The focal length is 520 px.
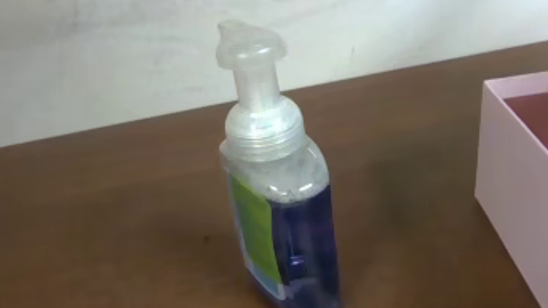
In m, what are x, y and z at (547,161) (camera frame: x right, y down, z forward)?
(0.137, 0.004, 0.265)

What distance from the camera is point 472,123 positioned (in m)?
0.496

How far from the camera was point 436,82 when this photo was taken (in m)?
0.590

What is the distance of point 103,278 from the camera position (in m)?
0.381

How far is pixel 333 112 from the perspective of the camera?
563 millimetres

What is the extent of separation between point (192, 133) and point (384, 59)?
244mm

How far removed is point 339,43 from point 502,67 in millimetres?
184

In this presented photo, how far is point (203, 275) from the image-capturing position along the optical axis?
1.208 ft

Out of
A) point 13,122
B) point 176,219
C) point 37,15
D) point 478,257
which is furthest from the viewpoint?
point 13,122

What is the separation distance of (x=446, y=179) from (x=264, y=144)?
225mm

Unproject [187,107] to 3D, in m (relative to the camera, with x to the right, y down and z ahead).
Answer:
(-0.105, -0.056, 0.630)

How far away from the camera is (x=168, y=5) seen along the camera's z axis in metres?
0.570

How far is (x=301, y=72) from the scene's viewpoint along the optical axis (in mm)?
625

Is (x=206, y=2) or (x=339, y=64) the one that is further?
(x=339, y=64)

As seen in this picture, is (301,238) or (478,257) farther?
(478,257)

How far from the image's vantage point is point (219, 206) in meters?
0.441

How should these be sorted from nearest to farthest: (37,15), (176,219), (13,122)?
(176,219)
(37,15)
(13,122)

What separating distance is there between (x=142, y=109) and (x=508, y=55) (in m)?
0.438

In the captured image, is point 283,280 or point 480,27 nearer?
point 283,280

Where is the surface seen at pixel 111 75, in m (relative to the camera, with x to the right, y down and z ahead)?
(-0.189, -0.090, 0.600)

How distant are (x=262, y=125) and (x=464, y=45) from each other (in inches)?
17.99

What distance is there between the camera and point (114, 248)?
41.3 centimetres

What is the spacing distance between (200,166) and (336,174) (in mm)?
137
